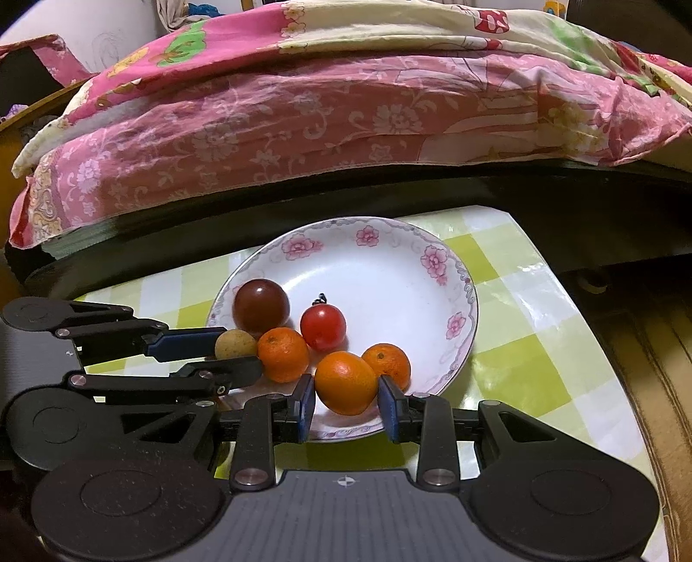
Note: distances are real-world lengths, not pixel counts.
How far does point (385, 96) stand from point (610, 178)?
0.963ft

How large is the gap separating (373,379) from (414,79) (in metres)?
0.25

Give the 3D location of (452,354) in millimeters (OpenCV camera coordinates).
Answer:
(59, 28, 174)

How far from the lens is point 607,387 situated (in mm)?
157

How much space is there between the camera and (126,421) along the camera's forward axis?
89 mm

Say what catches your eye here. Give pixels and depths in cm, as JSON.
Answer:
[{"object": "larger orange", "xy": [345, 383], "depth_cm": 13.8}]

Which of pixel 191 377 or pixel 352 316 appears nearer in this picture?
pixel 191 377

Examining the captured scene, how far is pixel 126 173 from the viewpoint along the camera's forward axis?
249mm

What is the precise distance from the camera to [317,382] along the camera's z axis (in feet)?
0.47

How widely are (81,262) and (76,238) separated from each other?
0.04m

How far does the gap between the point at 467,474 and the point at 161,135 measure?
1.194 feet

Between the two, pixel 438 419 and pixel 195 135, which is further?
pixel 195 135

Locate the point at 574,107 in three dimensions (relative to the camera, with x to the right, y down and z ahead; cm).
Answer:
(23.3, -20.4, 22.1)

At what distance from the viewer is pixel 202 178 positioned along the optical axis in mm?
269

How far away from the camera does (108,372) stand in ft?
0.78

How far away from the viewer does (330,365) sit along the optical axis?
0.469ft

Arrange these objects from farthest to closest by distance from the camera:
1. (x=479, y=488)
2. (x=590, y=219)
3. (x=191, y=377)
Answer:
(x=590, y=219)
(x=191, y=377)
(x=479, y=488)

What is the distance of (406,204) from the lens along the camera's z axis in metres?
0.29
